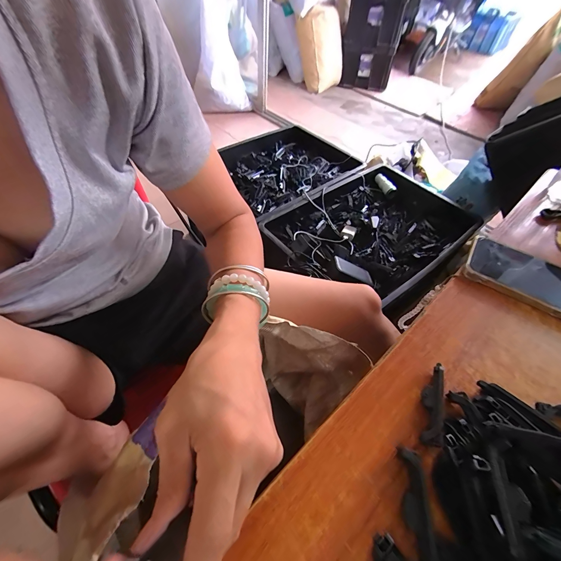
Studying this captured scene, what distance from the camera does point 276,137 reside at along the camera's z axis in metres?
1.236

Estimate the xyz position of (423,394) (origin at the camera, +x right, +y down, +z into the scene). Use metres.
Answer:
(0.130, 0.103, 0.256)

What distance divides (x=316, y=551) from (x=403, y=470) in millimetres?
87

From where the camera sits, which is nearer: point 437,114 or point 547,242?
point 547,242

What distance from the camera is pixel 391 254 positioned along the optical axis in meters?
0.847

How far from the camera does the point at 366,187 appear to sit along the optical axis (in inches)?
40.28

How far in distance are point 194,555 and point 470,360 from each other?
28.3cm

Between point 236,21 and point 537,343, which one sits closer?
point 537,343

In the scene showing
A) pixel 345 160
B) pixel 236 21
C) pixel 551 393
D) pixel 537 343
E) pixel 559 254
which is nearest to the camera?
pixel 551 393

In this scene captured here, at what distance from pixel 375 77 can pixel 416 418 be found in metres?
2.708

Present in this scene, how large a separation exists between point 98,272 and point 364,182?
0.952m

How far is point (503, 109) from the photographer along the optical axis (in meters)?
2.051

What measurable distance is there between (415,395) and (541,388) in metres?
0.127

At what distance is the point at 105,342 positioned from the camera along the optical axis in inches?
13.04

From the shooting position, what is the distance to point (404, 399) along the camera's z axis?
0.259 meters

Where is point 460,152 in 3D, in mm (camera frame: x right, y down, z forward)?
(1102, -784, 1724)

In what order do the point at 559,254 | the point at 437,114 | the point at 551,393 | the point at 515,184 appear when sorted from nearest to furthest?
1. the point at 551,393
2. the point at 559,254
3. the point at 515,184
4. the point at 437,114

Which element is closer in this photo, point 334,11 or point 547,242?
point 547,242

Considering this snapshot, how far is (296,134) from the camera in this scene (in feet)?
3.944

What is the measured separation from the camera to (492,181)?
2.834 ft

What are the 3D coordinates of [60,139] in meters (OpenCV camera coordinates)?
(-0.126, -0.081, 0.161)

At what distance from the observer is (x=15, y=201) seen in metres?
0.163

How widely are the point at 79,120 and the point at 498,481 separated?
13.86 inches
